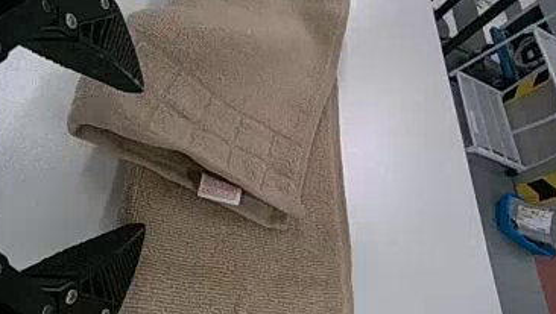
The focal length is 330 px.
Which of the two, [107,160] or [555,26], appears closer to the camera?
[107,160]

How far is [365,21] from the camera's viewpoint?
0.409 metres

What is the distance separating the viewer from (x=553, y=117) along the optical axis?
1459mm

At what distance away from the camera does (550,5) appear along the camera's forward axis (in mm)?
2024

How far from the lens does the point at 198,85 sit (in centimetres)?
23.9

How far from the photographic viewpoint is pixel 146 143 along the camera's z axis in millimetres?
194

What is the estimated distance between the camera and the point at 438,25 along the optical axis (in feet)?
7.433

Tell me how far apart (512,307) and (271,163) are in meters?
1.748

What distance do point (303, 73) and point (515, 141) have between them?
214.0 cm

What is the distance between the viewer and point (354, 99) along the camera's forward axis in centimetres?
34.1

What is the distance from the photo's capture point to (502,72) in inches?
94.08

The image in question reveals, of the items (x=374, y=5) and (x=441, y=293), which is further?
(x=374, y=5)

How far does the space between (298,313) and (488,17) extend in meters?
2.167

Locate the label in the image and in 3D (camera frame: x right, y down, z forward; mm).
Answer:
(219, 188), at (-39, 21, 219)

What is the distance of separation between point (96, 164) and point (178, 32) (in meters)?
0.109

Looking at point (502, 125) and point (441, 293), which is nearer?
point (441, 293)

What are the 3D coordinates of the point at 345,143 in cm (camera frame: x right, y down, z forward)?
(6.3, -1.3, 31.0)

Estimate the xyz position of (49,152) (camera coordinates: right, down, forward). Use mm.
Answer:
(-141, -3, 197)
